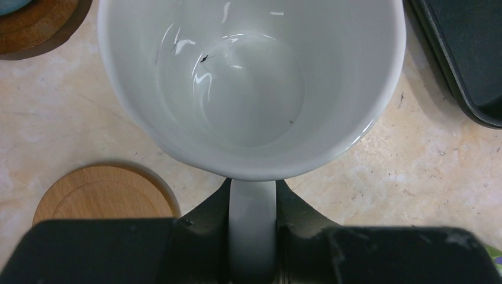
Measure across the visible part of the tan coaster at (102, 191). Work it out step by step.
Real size ≈ 7.7 cm
Opposite edges: (43, 196), (169, 189)
Size in pixels = sqrt((169 - 43)^2 + (196 - 189)^2) = 126 px
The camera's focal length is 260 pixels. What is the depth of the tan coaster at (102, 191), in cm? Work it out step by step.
Distance from the camera = focal length * real size / size in pixels = 260 * 7.7 / 126 = 15.9 cm
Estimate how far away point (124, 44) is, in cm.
7.5
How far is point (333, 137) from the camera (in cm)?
8.0
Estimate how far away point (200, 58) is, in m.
0.13
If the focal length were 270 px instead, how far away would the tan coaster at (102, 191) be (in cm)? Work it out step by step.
Distance from the camera = focal length * real size / size in pixels = 270 * 7.7 / 126 = 16.5 cm
